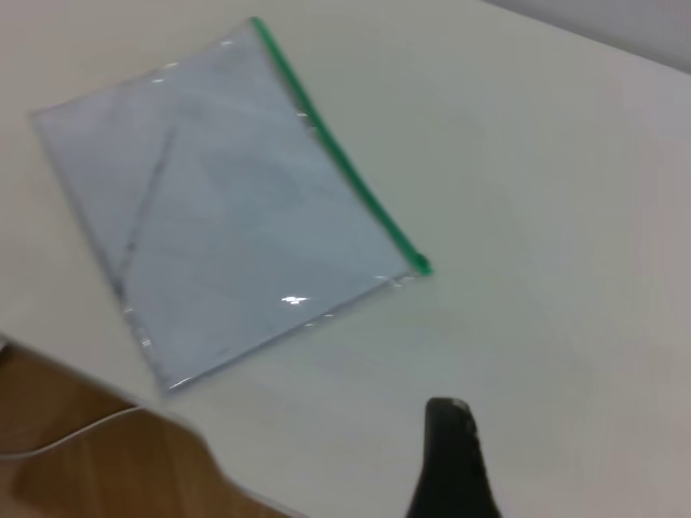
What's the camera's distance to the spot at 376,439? I'd say 468 mm.
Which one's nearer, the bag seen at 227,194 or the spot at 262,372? the spot at 262,372
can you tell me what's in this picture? a clear plastic bag with a green zip edge is lying on a white table, with a black gripper tip at the bottom and a bit of brown floor with a white cable in the corner.
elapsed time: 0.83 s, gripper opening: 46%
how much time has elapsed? 0.83 s have elapsed.
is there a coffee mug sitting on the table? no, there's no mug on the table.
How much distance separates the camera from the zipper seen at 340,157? Roughly 601 mm from the viewpoint.
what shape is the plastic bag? roughly rectangular
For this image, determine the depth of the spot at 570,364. I'd say 511 mm.
